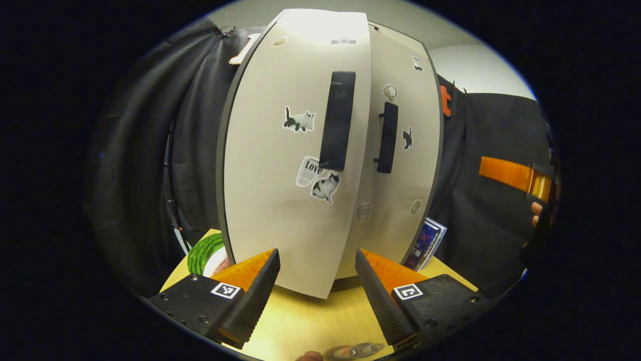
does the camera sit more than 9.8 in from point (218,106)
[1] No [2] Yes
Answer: [2] Yes
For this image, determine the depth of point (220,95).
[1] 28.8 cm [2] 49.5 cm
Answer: [2] 49.5 cm
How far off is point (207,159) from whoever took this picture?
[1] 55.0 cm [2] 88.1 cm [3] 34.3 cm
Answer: [1] 55.0 cm
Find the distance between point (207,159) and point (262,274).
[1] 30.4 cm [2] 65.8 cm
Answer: [2] 65.8 cm
